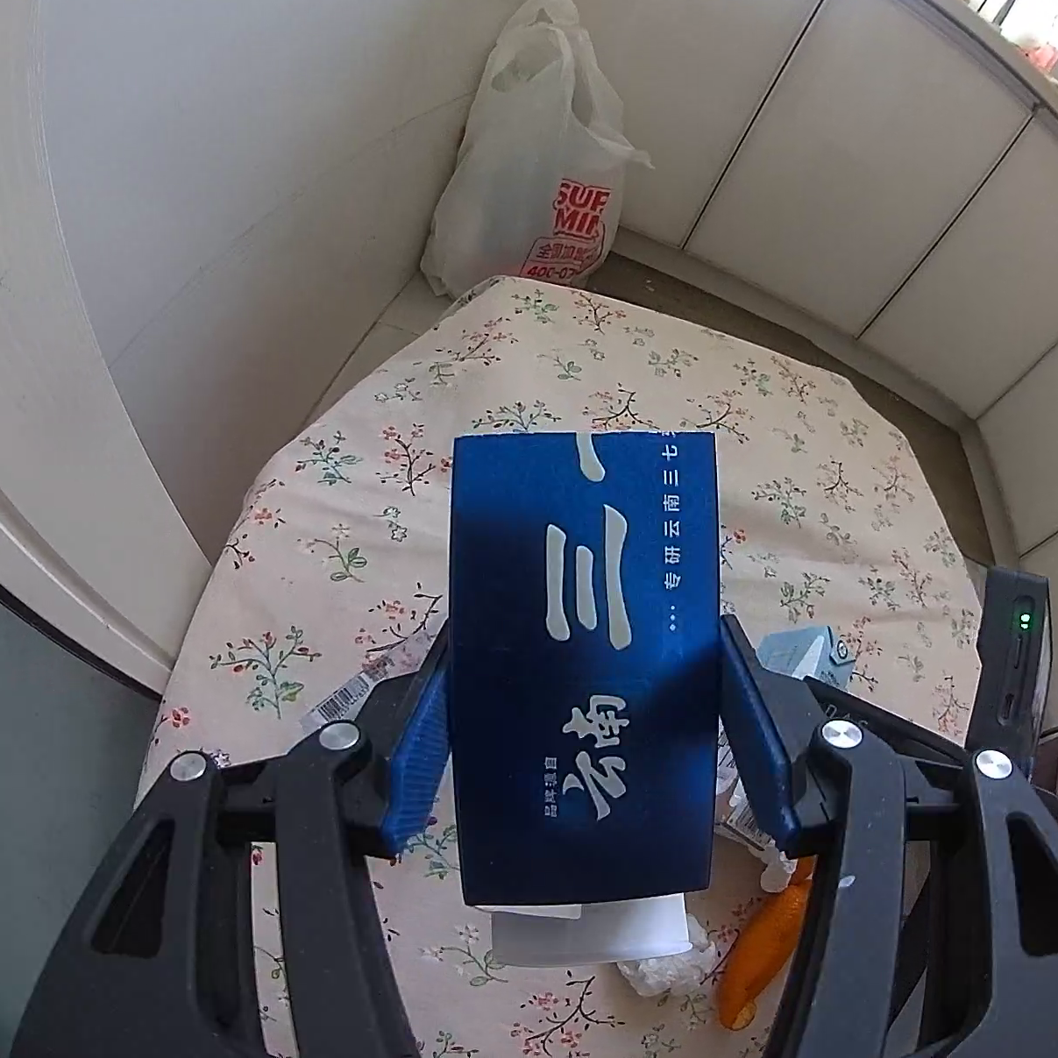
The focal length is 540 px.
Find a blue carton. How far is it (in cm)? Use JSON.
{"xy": [584, 545], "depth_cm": 11.1}
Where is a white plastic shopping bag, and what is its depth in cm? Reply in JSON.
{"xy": [530, 201], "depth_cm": 65.8}
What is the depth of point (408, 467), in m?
0.32
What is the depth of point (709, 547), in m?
0.11
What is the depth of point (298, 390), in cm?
53.2
